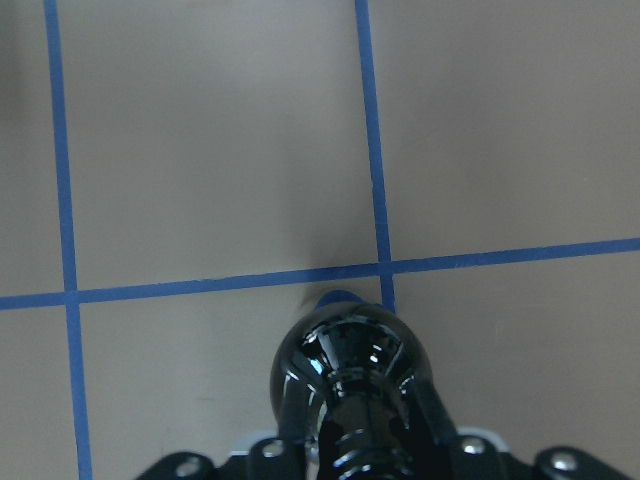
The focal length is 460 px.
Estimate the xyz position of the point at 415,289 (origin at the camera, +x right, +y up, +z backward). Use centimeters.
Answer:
(7.0, -3.9, -35.8)

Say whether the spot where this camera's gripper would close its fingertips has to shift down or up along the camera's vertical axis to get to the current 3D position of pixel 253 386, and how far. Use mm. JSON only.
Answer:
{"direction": "down", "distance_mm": 55}

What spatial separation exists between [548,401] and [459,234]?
0.146 metres

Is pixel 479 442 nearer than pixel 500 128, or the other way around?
pixel 479 442

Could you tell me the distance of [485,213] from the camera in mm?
360

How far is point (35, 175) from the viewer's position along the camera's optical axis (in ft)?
1.175

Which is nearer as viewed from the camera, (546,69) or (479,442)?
(479,442)

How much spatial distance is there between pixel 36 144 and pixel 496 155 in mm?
359

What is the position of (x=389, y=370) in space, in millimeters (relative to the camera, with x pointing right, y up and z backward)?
(26, -53, -186)

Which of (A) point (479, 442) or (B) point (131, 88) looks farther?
(B) point (131, 88)

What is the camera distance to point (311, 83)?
362 millimetres

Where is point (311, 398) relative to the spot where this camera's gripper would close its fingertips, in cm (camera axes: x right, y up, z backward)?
(-1.7, -0.2, -1.6)

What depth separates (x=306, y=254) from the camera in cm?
35.8

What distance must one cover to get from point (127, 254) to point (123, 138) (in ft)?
0.296

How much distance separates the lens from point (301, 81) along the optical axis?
0.362m

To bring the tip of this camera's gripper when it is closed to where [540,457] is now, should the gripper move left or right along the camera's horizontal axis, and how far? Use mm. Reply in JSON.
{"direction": "right", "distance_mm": 39}

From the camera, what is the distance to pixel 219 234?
1.174 feet

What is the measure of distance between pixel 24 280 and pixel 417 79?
0.342m

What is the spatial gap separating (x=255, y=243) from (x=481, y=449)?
267 millimetres

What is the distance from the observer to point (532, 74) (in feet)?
1.192

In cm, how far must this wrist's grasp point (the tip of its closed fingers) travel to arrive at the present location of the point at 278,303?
20.2

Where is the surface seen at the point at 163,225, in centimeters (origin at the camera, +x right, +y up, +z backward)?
(-12.4, 1.1, -35.8)

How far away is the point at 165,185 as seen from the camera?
359 mm

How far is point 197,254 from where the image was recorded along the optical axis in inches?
14.07

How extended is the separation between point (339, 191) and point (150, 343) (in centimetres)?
18.7
